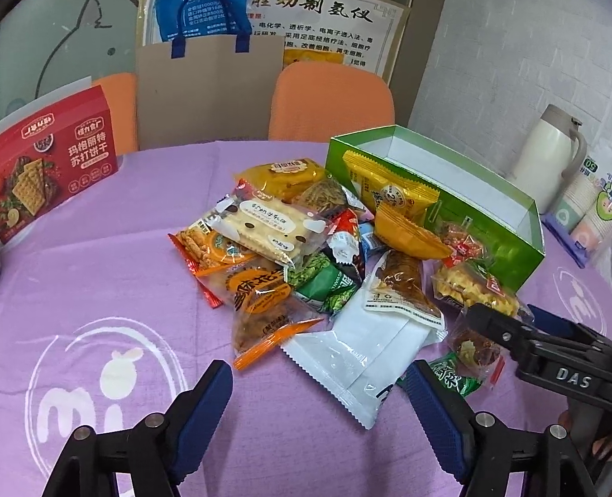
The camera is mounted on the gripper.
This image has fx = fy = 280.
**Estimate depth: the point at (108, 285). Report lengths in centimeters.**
20.2 cm

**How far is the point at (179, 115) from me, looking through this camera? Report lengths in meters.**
0.676 m

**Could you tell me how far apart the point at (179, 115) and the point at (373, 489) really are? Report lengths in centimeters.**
86.8 cm

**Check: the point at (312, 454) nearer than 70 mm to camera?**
no

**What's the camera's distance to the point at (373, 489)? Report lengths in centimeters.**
11.5 cm

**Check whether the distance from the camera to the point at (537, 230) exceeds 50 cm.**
no

